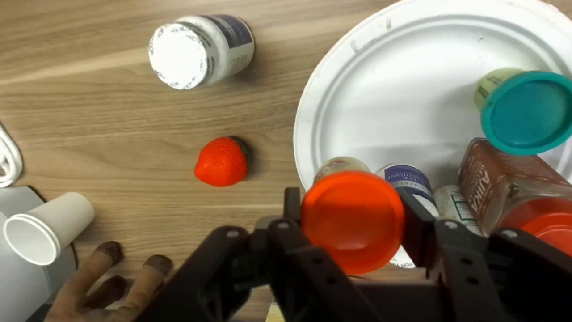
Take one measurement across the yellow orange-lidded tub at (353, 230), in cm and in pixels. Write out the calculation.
Actual size ~ 5.0 cm
Edge pixels: (313, 179), (395, 253)
Apparent size = sqrt((395 - 313)**2 + (253 - 179)**2) = 110 px
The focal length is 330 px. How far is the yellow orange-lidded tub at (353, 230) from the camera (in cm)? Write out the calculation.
Distance = focal length * actual size / apparent size = 330 * 5.0 / 110 = 15.0 cm
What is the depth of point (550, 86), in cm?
18.7
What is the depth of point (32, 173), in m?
0.392
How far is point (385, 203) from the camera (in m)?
0.148
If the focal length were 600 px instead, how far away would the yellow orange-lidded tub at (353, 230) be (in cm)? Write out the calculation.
Distance = focal length * actual size / apparent size = 600 * 5.0 / 110 = 27.3 cm
